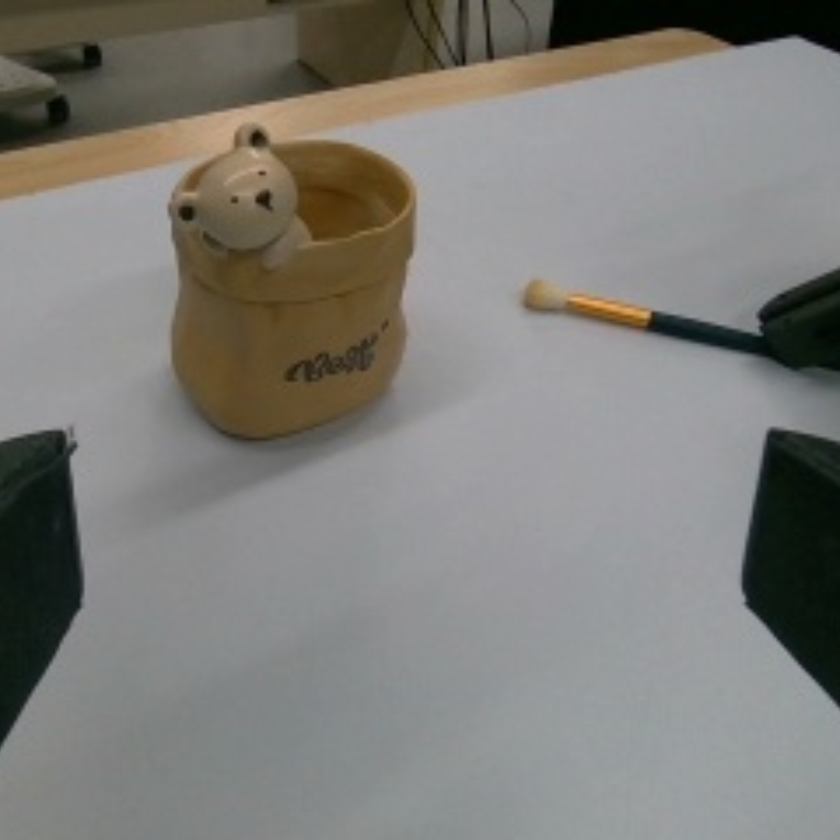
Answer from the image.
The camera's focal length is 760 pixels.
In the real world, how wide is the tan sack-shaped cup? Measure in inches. 2.8
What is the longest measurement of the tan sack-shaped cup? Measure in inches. 4.0
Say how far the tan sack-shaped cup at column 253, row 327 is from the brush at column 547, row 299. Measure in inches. 6.0
